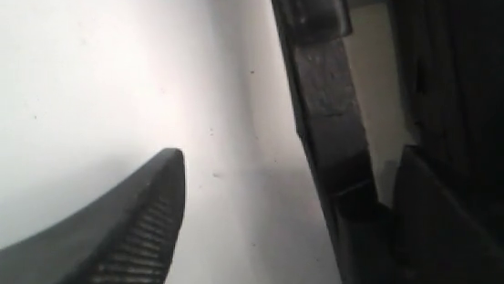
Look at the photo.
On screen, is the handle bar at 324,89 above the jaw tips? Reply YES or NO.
YES
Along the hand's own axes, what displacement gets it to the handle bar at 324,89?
right by 0.3 in, up by 1.1 in and forward by 0.2 in
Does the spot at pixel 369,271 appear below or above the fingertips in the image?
below
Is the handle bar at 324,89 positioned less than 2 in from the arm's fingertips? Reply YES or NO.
YES
